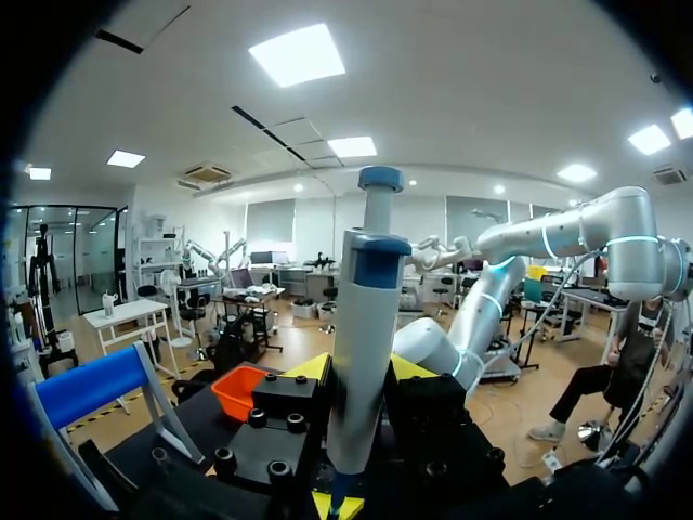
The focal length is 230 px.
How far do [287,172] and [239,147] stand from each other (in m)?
1.25

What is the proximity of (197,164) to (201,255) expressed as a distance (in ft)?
5.65

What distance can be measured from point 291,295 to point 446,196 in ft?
14.36

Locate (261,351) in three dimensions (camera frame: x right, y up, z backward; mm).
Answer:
(-1114, -939, -2410)

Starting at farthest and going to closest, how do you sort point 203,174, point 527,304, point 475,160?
point 203,174 > point 475,160 > point 527,304

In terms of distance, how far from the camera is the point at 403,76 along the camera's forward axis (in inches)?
52.87

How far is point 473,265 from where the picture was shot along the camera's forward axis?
4.55 metres

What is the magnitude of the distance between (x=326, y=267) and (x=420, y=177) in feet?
8.35

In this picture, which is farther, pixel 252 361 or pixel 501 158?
pixel 501 158

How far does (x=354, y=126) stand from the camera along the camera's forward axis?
2.28 m

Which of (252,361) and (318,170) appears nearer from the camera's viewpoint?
(252,361)

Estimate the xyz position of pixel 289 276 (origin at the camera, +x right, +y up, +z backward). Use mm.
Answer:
(-1643, -136, -5464)

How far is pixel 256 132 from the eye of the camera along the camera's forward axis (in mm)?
2220

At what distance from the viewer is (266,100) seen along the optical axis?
161.1 centimetres

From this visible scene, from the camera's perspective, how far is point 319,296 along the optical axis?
4170 millimetres

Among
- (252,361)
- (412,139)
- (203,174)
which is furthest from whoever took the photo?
(203,174)

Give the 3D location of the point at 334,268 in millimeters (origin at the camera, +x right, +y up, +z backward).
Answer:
(-469, 64, -4724)

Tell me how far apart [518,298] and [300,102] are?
119.50 inches

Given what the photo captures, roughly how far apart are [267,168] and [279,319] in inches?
102.59

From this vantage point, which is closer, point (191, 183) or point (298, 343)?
point (298, 343)

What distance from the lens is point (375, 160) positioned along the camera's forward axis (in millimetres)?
3364

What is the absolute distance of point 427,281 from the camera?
4.77m

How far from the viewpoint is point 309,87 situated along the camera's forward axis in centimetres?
150.6
